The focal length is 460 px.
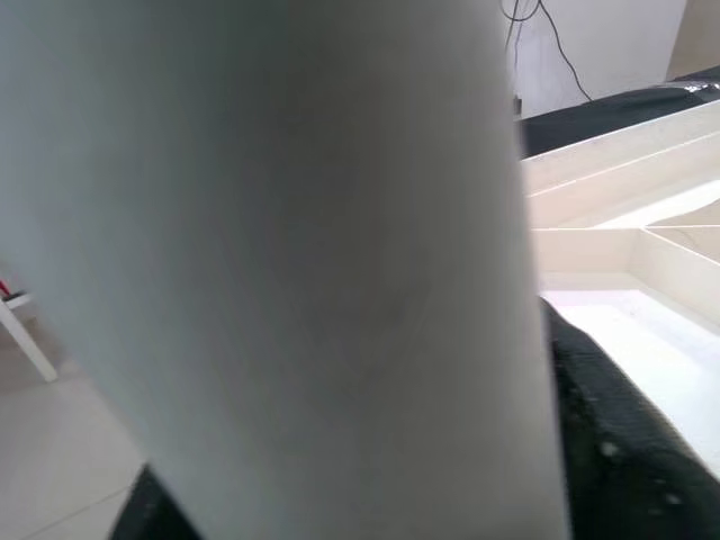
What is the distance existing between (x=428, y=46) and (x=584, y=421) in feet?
0.17

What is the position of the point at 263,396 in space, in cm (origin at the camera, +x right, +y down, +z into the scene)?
(-1.3, 1.8, 6.1)

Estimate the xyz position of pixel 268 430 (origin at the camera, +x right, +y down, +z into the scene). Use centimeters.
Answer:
(-1.3, 2.3, 6.3)

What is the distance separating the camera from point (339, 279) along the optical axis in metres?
0.05

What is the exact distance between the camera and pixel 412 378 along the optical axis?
0.06m

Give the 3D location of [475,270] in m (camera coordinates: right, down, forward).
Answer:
(0.014, 0.001, 0.057)

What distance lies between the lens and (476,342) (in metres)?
0.06

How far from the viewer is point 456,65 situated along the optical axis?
0.171 feet

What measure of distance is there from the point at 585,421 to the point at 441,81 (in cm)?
4.8

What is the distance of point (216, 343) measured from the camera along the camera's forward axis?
5.8cm

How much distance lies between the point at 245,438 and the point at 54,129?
44 mm

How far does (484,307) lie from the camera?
0.06 meters

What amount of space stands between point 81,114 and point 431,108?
0.04 m

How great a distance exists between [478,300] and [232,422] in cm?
3.7

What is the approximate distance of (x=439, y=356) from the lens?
0.187ft

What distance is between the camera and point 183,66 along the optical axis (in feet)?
0.15

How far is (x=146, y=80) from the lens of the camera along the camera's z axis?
0.146ft
